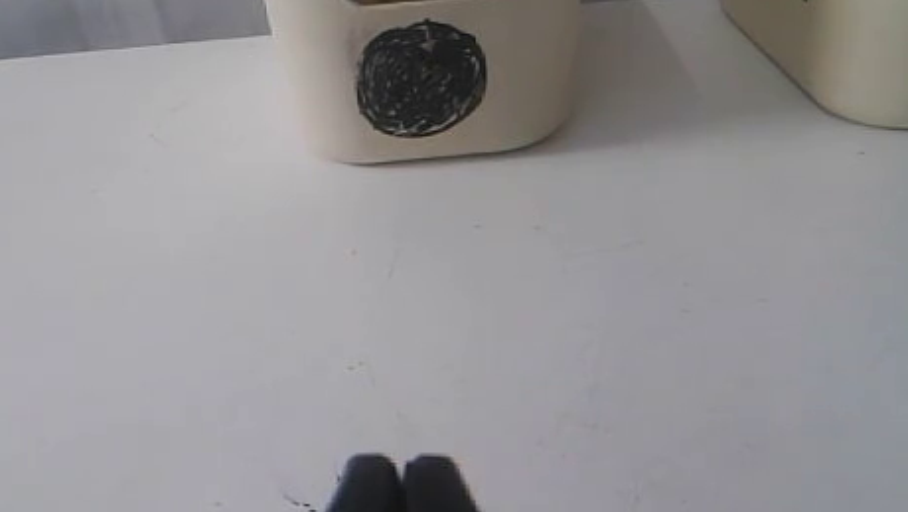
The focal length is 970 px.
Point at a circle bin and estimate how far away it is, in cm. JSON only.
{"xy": [433, 68], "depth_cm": 48.6}
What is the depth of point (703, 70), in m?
0.595
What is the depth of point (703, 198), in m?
0.474
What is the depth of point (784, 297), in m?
0.404
